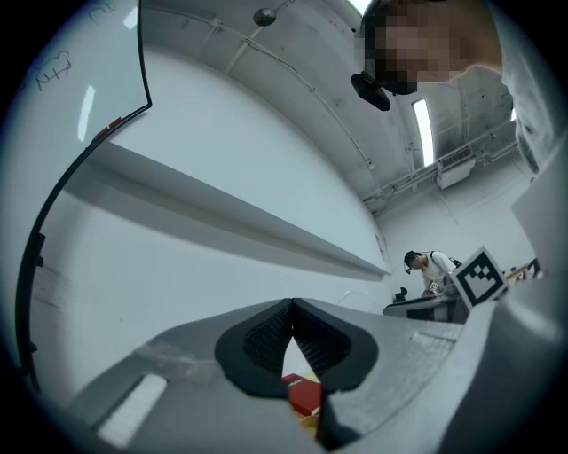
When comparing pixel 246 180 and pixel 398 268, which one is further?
pixel 398 268

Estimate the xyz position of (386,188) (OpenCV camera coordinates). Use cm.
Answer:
(205.4, -84.9, 234.9)

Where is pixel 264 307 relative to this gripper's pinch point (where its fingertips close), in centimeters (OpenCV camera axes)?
(-2.4, 0.4, -2.2)

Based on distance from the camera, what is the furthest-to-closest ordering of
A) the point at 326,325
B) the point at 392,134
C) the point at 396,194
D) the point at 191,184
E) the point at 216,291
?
the point at 396,194 → the point at 392,134 → the point at 216,291 → the point at 191,184 → the point at 326,325

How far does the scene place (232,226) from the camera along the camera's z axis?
0.579 meters

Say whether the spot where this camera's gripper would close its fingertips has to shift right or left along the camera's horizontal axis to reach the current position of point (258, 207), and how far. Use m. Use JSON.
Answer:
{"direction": "left", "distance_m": 0.121}

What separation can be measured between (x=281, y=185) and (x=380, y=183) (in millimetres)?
2815

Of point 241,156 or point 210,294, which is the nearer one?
point 210,294

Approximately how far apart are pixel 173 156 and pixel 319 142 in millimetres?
1917

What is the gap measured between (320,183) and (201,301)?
118.5 cm

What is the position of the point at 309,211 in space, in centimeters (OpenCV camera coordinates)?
(13.0, -10.6, 78.8)

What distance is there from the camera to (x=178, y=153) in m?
0.345

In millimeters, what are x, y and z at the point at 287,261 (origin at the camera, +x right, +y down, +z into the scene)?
(-3, 179, 731)

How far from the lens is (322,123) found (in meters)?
1.481

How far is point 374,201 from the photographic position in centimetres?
270.1

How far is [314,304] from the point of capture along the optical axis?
0.092 metres

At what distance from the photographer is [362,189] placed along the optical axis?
2473mm

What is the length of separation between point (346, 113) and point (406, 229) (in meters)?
2.762

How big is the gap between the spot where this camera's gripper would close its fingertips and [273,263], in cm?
57.0

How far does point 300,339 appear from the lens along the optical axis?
0.297 ft

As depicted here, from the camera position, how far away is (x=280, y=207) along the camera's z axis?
615mm

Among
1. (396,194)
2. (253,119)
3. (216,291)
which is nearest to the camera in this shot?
(216,291)

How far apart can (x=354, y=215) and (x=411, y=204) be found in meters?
2.403

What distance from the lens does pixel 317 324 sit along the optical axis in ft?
0.242

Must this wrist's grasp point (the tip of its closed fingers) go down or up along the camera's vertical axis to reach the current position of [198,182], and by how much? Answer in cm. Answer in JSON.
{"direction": "up", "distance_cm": 20.9}

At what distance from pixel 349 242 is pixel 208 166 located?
3.608ft
